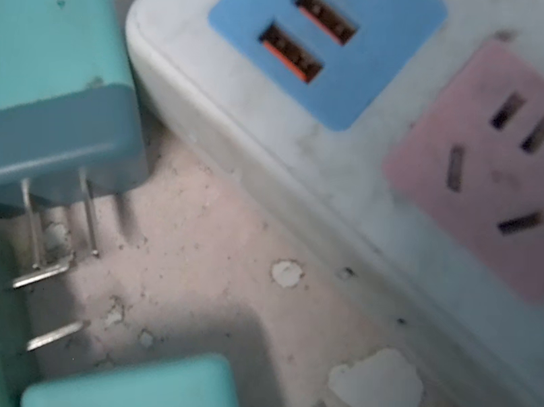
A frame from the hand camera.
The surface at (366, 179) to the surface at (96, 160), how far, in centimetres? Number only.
5.1

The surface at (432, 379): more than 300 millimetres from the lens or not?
Nope

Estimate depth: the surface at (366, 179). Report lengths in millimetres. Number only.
90

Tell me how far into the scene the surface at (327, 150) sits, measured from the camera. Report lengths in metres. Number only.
0.090

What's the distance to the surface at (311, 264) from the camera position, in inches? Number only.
4.6

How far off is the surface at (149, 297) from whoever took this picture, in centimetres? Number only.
10.6

